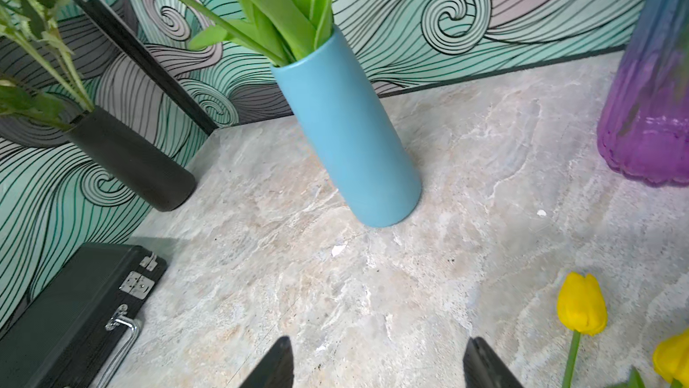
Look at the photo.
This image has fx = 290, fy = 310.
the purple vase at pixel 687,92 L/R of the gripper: right
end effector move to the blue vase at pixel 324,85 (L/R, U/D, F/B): left: 46 mm, then up: 46 mm, then forward: 207 mm
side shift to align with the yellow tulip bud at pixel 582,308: right: 161 mm
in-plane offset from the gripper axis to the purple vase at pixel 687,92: right: 239 mm, then up: 47 mm
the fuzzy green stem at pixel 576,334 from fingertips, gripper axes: right: 157 mm, then down: 113 mm, then forward: 98 mm
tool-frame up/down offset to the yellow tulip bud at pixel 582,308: down: 96 mm
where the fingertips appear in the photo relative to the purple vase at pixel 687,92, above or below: below
